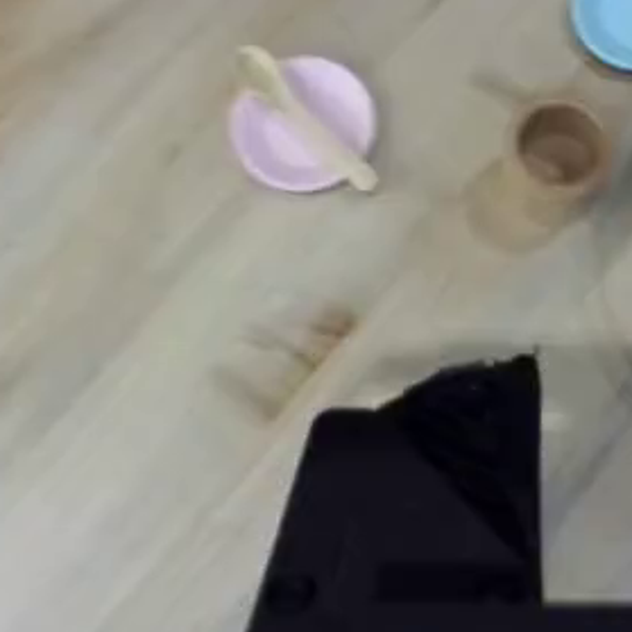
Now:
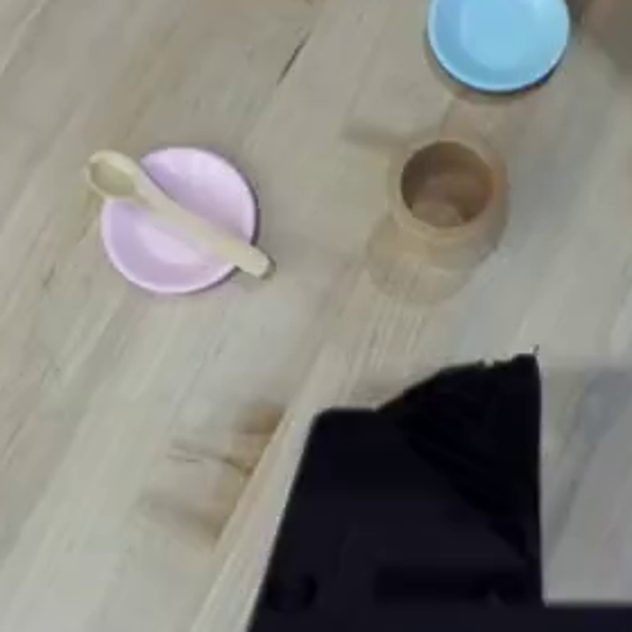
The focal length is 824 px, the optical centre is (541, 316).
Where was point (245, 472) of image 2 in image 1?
[310, 367]
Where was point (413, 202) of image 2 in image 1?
[524, 155]
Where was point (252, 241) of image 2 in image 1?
[366, 158]
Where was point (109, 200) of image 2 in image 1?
[246, 92]
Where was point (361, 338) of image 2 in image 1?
[444, 270]
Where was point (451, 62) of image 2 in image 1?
[587, 32]
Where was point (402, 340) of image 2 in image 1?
[480, 281]
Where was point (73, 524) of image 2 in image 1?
[149, 377]
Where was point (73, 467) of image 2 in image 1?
[160, 326]
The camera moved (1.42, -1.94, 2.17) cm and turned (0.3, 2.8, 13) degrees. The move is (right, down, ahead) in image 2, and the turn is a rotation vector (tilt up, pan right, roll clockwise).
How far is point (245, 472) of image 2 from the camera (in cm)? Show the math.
Same point in image 1: (310, 367)
Lens distortion: small
Without the rotation = (310, 367) rotated by (-0.3, -2.8, -13) degrees = (284, 428)
Parallax in y = 428 − 472 = -44 px
Pixels from centre = 428 − 316 = 112 px
Depth = (focal length × move down − pixels from centre × move ahead) / parallax = (824 × (-1.94) − 112 × 2.17) / (-44) = (-1598.56 − 243.04) / (-44) = -1841.6 / (-44) = 41.9 cm
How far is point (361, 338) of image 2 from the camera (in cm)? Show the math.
Same point in image 1: (444, 270)
Lens distortion: small
Without the rotation = (444, 270) rotated by (-0.3, -2.8, -13) degrees = (396, 302)
Parallax in y = 302 − 338 = -36 px
Pixels from centre = 302 − 316 = -14 px
Depth = (focal length × move down − pixels from centre × move ahead) / parallax = (824 × (-1.94) − (-14) × 2.17) / (-36) = (-1598.56 − (-30.38)) / (-36) = -1568.18 / (-36) = 43.6 cm
